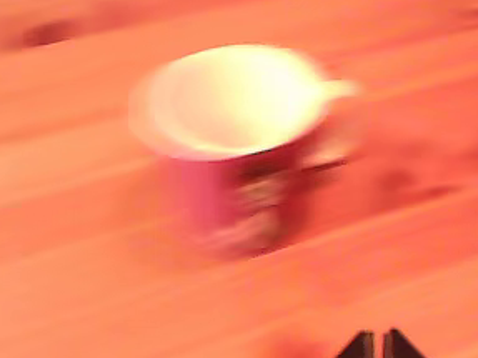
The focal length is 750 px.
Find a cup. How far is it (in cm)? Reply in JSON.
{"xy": [232, 115], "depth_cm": 41.2}
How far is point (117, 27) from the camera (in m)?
0.537
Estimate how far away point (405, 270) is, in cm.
39.6
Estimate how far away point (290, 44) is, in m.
0.529
